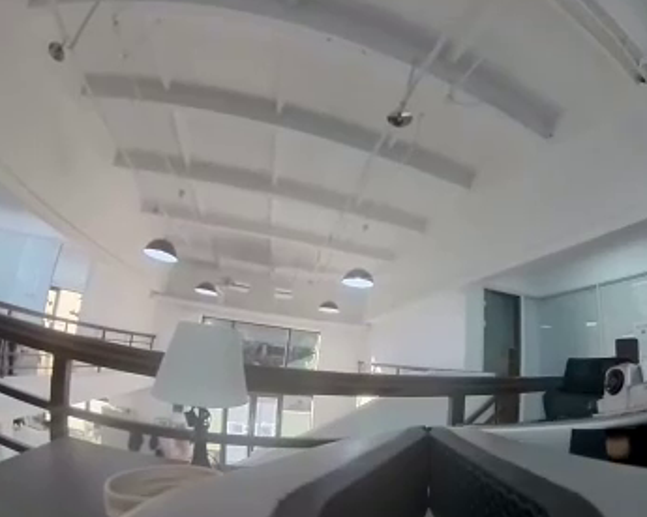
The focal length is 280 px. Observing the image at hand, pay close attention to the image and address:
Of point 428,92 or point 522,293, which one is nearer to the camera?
point 428,92

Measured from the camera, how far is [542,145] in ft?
7.842

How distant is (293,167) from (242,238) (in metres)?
2.306

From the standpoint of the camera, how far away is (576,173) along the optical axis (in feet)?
6.236

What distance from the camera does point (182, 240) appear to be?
20.643 feet

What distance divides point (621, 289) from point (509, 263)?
1.847 metres

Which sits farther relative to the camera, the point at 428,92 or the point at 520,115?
the point at 428,92

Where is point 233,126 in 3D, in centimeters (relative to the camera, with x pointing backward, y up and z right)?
(-368.9, 166.3, -120.9)

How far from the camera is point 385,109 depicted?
295.0 cm

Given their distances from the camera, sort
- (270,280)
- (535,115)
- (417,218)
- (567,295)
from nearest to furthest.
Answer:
1. (535,115)
2. (567,295)
3. (417,218)
4. (270,280)

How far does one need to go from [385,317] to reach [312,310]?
180.0 centimetres

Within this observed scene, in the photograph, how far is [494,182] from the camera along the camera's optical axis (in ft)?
9.984

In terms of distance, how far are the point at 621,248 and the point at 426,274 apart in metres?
2.759

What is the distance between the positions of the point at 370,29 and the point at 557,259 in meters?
2.805

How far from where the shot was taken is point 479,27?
169.4cm

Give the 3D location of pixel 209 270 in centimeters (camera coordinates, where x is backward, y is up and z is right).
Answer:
(-697.2, -25.2, -269.2)

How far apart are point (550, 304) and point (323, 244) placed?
411.4cm

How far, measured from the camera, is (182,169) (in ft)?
14.808

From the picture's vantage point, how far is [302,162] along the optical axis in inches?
160.81

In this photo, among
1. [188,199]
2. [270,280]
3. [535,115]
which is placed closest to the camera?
[535,115]

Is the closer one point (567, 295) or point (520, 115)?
point (520, 115)

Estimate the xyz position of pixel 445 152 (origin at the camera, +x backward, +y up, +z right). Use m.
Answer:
(-3.225, 1.368, 1.425)

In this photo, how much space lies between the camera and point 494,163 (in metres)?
3.092
